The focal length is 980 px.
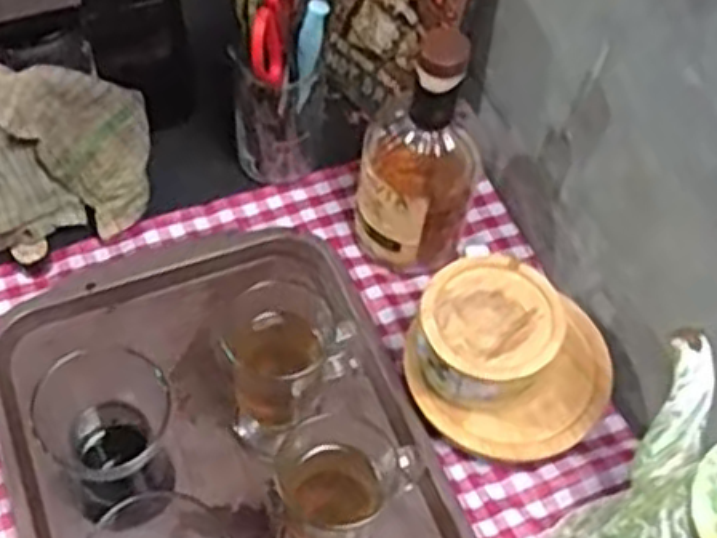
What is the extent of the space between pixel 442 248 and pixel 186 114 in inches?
11.58

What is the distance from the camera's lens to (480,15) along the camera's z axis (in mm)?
822

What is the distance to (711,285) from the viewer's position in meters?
0.658

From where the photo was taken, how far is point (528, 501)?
0.740 metres

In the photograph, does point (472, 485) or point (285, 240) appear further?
point (285, 240)

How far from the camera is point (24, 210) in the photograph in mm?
807

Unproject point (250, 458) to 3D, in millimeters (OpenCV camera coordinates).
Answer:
(-84, 148, 751)

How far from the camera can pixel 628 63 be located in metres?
0.680

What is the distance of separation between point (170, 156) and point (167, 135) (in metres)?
0.021

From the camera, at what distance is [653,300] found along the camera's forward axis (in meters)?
0.735

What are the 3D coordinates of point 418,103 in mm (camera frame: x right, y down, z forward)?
(43, -120, 723)

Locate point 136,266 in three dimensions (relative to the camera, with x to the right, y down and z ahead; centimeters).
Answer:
(-19.2, -0.2, 83.5)

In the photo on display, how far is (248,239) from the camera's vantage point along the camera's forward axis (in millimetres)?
845

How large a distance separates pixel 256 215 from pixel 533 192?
243mm

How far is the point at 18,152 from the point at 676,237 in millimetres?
519

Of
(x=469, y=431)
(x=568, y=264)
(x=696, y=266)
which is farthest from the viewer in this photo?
(x=568, y=264)

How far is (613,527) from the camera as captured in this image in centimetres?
63.0

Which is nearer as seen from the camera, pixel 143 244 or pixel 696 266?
pixel 696 266

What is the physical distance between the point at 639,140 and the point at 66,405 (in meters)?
0.433

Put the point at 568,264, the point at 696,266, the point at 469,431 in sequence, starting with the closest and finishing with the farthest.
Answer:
the point at 696,266, the point at 469,431, the point at 568,264

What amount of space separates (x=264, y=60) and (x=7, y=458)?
1.217 ft

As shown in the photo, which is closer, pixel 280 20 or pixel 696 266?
pixel 696 266

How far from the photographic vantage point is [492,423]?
0.745 meters
